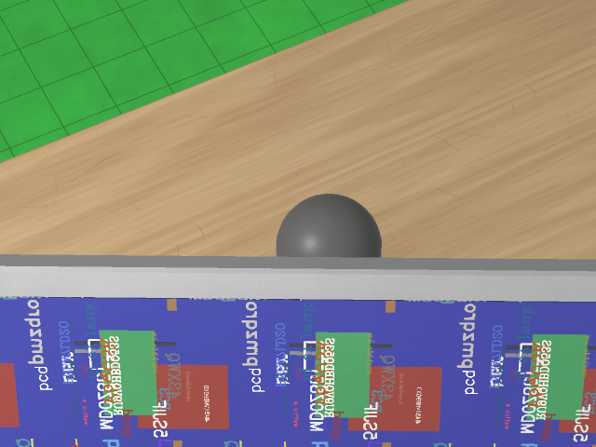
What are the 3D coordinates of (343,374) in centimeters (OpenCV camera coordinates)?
(1.2, 4.2, 52.8)

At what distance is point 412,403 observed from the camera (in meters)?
0.532

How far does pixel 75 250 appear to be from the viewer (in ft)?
2.448

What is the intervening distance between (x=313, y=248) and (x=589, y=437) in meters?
0.189

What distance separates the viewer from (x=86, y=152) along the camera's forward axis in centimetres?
77.4

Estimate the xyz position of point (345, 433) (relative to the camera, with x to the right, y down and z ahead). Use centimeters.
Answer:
(1.3, 5.9, 53.8)

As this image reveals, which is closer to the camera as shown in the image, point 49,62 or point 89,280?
point 89,280

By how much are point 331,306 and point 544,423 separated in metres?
0.070

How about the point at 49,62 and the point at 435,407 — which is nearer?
the point at 435,407

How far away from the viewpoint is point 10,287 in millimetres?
516

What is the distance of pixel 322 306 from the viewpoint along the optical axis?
51.6 cm

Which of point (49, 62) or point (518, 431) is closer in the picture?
point (518, 431)

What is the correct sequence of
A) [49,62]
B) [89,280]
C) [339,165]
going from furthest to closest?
1. [49,62]
2. [339,165]
3. [89,280]

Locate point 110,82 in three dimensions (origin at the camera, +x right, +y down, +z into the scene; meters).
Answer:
(-0.186, -0.140, 1.907)

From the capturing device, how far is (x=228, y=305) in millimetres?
517

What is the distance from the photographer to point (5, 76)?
75.30 inches

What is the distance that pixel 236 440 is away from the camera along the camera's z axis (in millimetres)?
540

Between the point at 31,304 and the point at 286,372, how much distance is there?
2.83 inches

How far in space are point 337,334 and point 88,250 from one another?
0.244 metres

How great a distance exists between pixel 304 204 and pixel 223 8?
1269 millimetres

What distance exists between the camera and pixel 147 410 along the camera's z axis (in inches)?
21.06

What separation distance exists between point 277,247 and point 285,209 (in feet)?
0.141

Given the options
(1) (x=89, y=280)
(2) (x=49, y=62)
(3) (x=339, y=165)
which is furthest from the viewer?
(2) (x=49, y=62)
